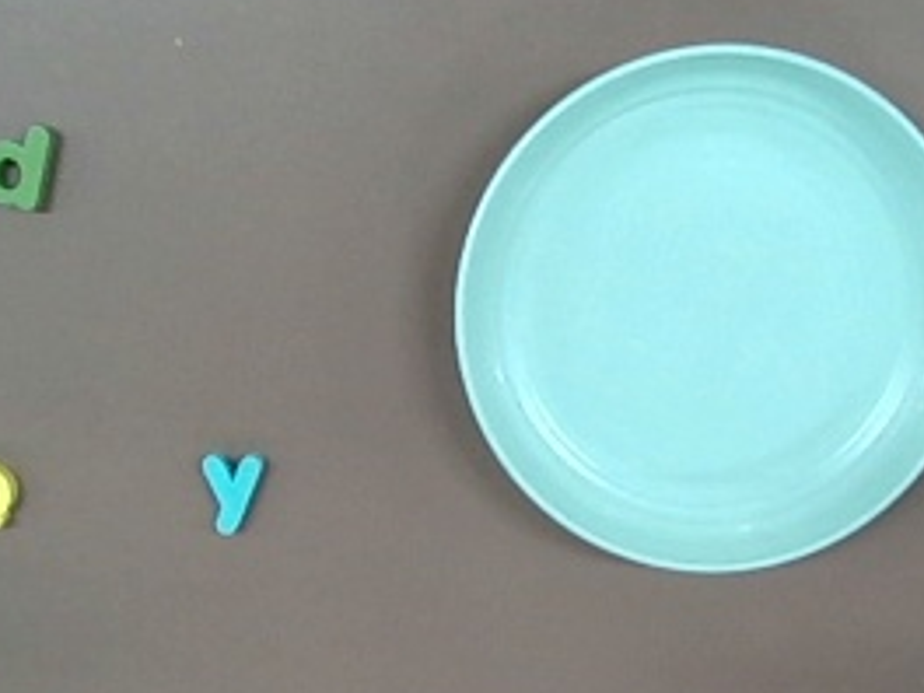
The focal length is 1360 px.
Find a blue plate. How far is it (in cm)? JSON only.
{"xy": [719, 274], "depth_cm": 52.8}
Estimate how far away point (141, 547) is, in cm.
56.0
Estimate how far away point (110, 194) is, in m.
0.52
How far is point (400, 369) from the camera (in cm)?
54.1
